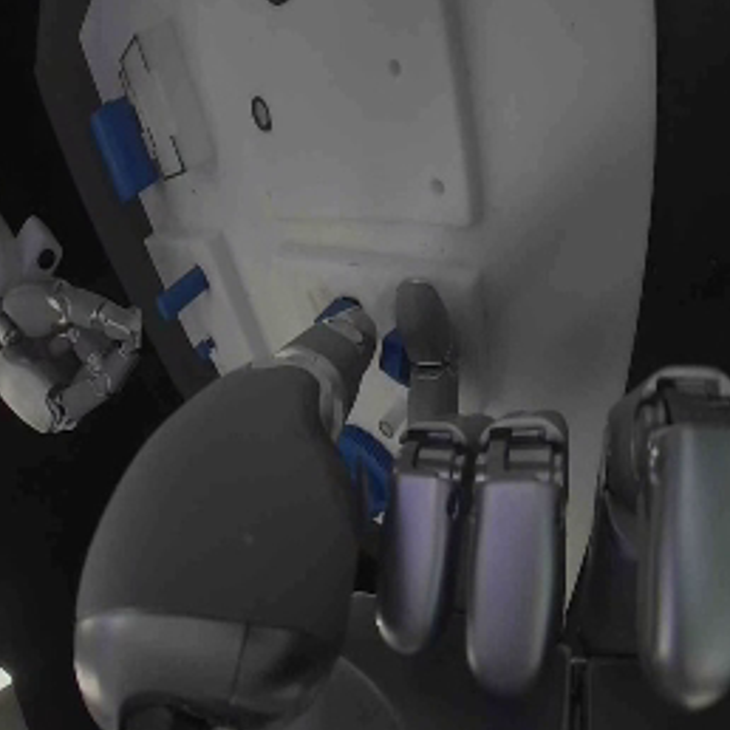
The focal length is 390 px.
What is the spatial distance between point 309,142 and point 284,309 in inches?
4.17

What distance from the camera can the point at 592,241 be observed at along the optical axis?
0.094m

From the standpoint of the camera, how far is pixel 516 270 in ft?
0.379

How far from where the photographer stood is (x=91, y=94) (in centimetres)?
29.6

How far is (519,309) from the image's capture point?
0.401 ft

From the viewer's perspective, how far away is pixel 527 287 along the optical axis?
116mm

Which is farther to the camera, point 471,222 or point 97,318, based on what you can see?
point 97,318

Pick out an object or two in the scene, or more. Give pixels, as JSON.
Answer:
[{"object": "small blue peg", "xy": [363, 471]}]

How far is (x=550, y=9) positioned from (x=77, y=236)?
808mm

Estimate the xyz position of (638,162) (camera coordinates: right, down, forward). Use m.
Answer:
(0.067, -0.041, 0.076)

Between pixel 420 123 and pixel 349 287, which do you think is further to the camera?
pixel 349 287

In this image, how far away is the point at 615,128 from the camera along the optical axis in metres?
0.075

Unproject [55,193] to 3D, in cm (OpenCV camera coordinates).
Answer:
(-57.1, -25.7, 54.6)

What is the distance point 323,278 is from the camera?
6.73 inches

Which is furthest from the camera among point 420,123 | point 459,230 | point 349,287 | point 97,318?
point 97,318

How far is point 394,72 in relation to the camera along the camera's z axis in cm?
9.8

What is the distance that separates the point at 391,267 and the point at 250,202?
0.097 meters
